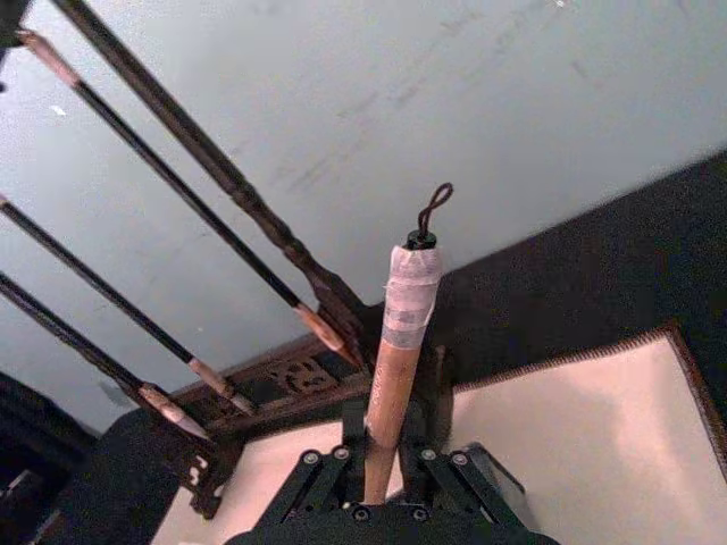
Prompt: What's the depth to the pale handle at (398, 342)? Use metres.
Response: About 0.129 metres.

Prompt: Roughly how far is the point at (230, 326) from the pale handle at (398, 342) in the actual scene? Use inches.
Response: About 20.3 inches.

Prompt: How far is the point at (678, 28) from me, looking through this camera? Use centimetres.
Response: About 28.9 centimetres.

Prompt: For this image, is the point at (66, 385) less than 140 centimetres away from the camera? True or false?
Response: True.

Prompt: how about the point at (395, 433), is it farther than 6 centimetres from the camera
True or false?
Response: True.

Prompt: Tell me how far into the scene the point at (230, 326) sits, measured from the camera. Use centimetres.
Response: About 60.7 centimetres.

